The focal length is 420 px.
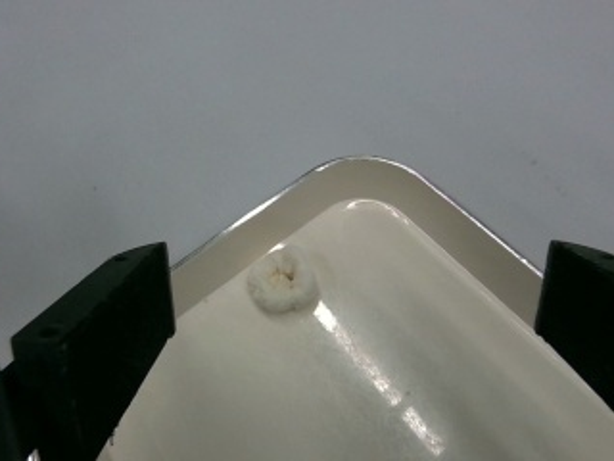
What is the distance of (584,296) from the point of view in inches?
3.12

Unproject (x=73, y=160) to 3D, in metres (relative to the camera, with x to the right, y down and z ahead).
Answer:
(-0.109, -0.033, 0.197)

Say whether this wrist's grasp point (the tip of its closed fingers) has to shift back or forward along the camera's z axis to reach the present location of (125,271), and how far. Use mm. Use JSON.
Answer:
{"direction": "back", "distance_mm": 34}

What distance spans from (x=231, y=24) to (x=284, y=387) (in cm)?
20.1

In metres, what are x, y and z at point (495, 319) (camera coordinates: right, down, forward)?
(0.064, 0.030, 0.139)

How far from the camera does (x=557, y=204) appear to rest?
162mm

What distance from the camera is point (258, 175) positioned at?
18.3cm

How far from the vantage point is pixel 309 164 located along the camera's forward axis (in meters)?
0.183

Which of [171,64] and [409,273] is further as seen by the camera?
[171,64]

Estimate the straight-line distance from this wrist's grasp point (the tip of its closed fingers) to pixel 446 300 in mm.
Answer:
52

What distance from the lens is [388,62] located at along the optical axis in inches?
8.33

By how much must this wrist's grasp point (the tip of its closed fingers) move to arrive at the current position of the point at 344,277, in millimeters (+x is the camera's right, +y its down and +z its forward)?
(2, 11, 40)

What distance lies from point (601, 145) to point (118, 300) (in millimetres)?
194

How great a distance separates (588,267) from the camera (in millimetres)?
78

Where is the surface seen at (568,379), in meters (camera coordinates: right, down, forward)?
(0.082, 0.047, 0.128)

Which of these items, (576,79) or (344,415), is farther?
(576,79)

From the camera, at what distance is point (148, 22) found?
0.246 metres

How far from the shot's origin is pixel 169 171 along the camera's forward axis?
18.8cm

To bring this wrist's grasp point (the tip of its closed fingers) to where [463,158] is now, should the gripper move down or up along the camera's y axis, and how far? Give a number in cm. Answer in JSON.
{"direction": "up", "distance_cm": 3.7}

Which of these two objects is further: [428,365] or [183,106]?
[183,106]

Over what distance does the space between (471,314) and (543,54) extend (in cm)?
14.6

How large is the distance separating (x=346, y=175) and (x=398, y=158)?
0.107ft

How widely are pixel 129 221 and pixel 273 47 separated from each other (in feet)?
0.397

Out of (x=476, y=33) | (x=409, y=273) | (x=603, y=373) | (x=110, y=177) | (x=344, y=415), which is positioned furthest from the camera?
(x=476, y=33)

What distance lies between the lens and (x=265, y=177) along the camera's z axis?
18.2cm

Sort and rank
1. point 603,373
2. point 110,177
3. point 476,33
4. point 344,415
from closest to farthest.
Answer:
point 603,373, point 344,415, point 110,177, point 476,33

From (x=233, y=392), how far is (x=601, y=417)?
113mm
